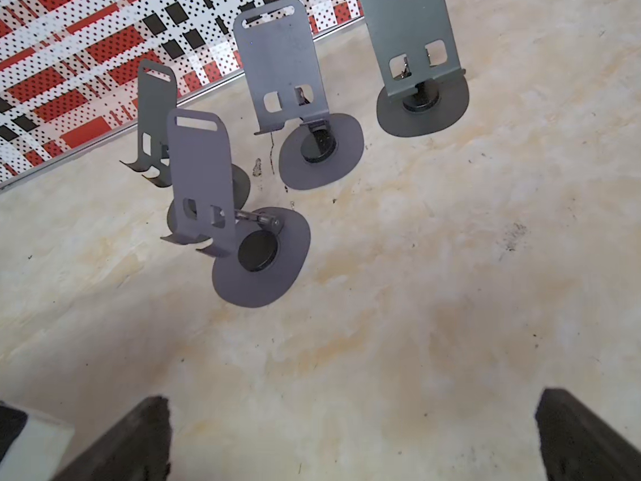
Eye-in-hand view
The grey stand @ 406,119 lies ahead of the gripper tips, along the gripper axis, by 27.0 centimetres.
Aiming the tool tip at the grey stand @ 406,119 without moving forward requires 4.9 centimetres right and 0.1 centimetres up.
